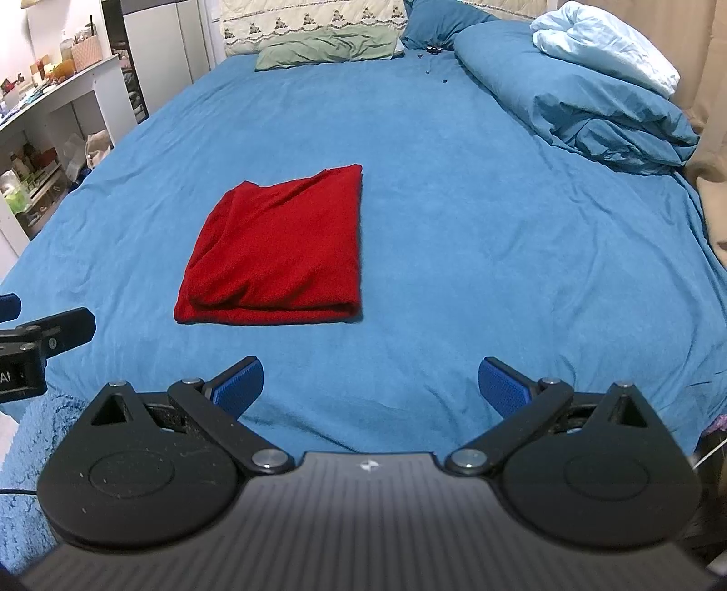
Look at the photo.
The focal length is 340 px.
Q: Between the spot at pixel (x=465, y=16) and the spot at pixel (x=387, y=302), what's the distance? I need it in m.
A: Close to 1.672 metres.
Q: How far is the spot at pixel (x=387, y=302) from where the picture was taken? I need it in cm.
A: Maybe 40.0 centimetres.
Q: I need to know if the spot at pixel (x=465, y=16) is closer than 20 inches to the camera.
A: No
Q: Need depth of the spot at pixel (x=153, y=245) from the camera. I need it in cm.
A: Approximately 47.9 centimetres.
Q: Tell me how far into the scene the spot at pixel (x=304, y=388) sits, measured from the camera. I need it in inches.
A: Roughly 12.7 inches.
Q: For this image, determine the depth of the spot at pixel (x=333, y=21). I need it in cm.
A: Approximately 134.2 centimetres.
